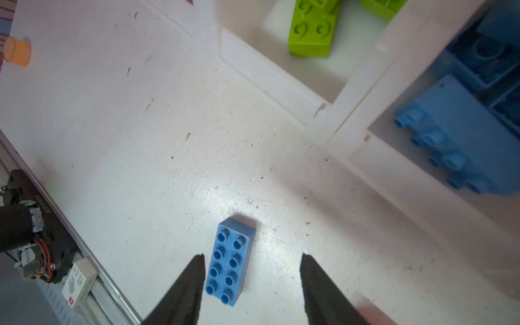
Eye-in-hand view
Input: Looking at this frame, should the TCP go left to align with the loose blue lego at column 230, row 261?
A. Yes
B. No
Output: A.
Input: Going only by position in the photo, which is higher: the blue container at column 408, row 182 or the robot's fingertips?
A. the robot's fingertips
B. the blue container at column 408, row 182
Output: B.
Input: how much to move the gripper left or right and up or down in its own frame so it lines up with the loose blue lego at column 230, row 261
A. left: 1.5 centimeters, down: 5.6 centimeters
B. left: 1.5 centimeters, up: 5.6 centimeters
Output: A.
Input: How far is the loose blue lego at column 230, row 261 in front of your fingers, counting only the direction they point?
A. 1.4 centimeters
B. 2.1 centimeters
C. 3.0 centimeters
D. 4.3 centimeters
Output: D.
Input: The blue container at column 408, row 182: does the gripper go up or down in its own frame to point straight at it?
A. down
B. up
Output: B.
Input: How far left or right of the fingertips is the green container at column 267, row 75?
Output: Right: 1.4 centimeters
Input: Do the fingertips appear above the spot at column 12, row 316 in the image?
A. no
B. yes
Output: B.
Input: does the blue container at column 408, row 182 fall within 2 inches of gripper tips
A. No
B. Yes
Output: A.
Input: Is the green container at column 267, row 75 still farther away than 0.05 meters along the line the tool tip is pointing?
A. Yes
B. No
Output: A.
